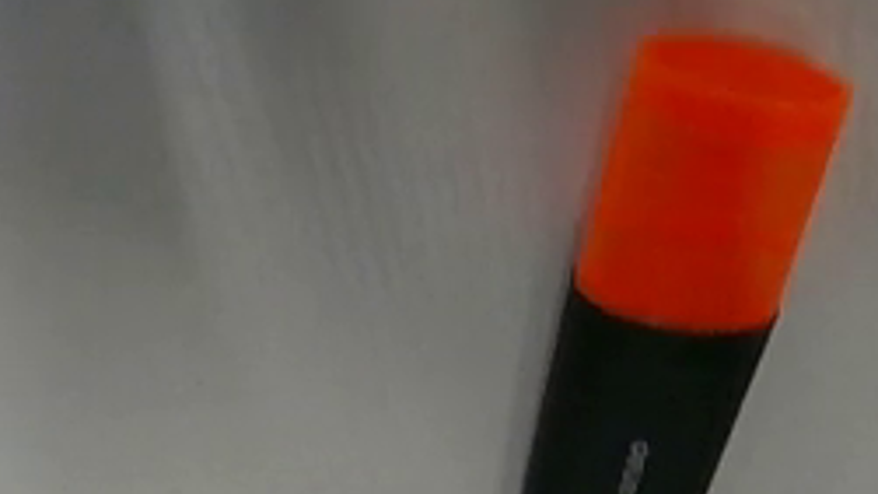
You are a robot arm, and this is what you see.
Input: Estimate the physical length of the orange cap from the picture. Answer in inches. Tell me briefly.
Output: Estimated 1.4 in.
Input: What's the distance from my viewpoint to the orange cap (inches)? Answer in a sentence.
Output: The orange cap sits about 6.1 in away.
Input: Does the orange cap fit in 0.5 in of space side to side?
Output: No.
